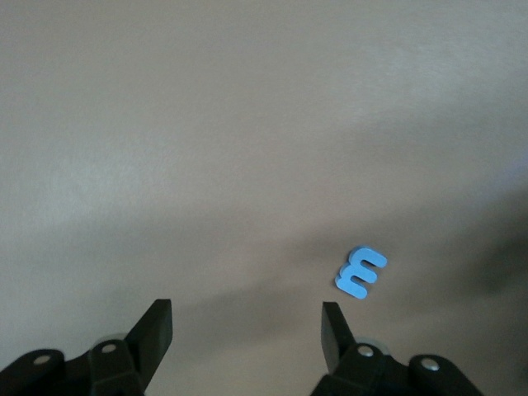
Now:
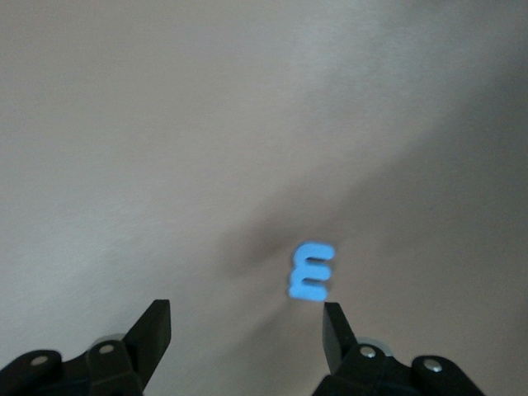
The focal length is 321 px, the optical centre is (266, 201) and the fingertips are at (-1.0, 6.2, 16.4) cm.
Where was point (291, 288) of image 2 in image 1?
[339, 280]
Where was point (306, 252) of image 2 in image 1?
[363, 254]
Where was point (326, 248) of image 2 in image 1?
[381, 256]
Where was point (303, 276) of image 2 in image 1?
[353, 273]
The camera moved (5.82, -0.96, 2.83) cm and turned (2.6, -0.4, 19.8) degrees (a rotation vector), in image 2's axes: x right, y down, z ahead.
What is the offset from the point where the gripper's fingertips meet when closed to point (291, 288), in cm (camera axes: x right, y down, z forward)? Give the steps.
Same point in image 1: (339, 280)
Lens distortion: small
Corrected for the turn = (339, 280) rotated by (-2.6, 0.4, -19.8) degrees = (367, 265)
Parallax in x = 367 - 291 = 76 px
Pixels from centre = 367 - 266 = 101 px
Depth = (focal length * move right - pixels from centre * move ahead) / parallax = (321 * 5.82 - 101 * 2.83) / 76 = (1868.22 - 285.83) / 76 = 1582.39 / 76 = 20.8 cm
Right of the camera = (x - centre x) * depth / focal length = (291 - 266) * 20.8 / 321 = 1.6 cm
Down from the camera = (y - centre y) * depth / focal length = (288 - 201) * 20.8 / 321 = 5.6 cm
From the fingertips = (right, down, depth) - fingertips = (1.6, 5.6, 20.8) - (-1.0, 6.2, 16.4) = (2.6, -0.6, 4.4) cm
Would closing now pinch that exact spot? no
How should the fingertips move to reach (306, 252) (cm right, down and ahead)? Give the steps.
Same point in image 1: (363, 254)
Lens distortion: small
Corrected for the turn = (363, 254) rotated by (-2.6, 0.4, -19.8) degrees = (381, 232)
Parallax in x = 381 - 306 = 75 px
Pixels from centre = 381 - 266 = 115 px
Depth = (focal length * move right - pixels from centre * move ahead) / parallax = (321 * 5.82 - 115 * 2.83) / 75 = (1868.22 - 325.45) / 75 = 1542.77 / 75 = 20.6 cm
Right of the camera = (x - centre x) * depth / focal length = (306 - 266) * 20.6 / 321 = 2.6 cm
Down from the camera = (y - centre y) * depth / focal length = (252 - 201) * 20.6 / 321 = 3.3 cm
From the fingertips = (right, down, depth) - fingertips = (2.6, 3.3, 20.6) - (-1.0, 6.2, 16.4) = (3.6, -2.9, 4.2) cm
Would closing now pinch that exact spot? no
